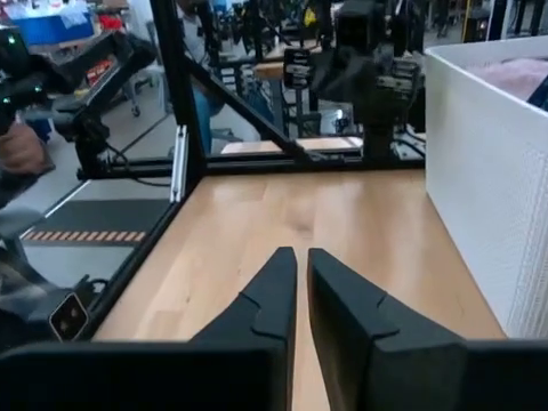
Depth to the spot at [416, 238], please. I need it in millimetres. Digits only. 509
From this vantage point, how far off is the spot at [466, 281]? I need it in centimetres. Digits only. 42.6
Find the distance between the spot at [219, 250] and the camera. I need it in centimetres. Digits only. 53.0
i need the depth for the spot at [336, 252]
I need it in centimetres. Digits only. 49.8
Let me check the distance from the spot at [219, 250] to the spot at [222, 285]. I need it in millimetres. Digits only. 79
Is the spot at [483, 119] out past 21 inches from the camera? no
